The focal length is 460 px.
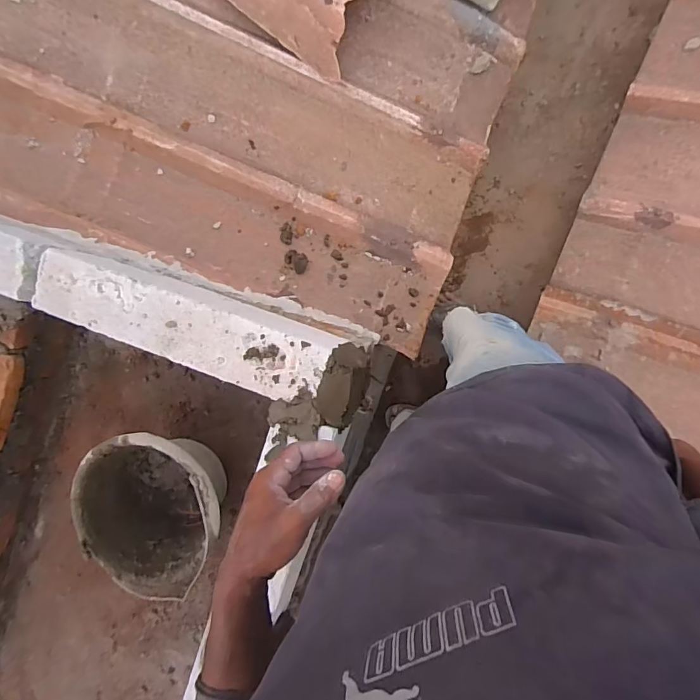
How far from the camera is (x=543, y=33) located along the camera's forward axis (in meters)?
1.237

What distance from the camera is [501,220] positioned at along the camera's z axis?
4.226 feet

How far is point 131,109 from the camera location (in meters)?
0.986

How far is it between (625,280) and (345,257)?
0.641 metres

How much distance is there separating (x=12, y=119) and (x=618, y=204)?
1315 millimetres

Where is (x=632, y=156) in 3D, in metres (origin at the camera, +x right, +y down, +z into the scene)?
(0.646, -0.442, 1.059)

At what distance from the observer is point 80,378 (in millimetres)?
918

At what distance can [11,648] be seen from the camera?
1.000 m

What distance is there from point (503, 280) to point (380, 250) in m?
0.449

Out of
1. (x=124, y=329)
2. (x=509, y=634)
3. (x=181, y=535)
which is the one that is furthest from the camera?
(x=181, y=535)

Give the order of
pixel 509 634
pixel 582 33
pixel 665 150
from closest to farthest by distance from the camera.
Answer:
1. pixel 509 634
2. pixel 665 150
3. pixel 582 33

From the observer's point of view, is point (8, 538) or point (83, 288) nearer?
point (83, 288)

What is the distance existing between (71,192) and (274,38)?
529 millimetres

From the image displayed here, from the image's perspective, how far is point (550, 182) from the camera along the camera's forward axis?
1.270 m

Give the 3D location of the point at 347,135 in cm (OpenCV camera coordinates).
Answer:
(-0.6, -47.3, 102.3)

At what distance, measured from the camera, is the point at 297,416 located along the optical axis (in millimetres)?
671

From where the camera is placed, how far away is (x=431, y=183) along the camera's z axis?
3.431ft

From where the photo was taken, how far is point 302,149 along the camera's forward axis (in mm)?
1031

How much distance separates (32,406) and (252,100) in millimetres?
765

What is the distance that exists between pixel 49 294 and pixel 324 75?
0.691 metres

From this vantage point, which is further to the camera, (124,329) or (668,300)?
(668,300)

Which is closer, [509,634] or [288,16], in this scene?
[509,634]

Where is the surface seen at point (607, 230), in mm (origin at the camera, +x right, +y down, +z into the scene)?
(601, -278, 1080)
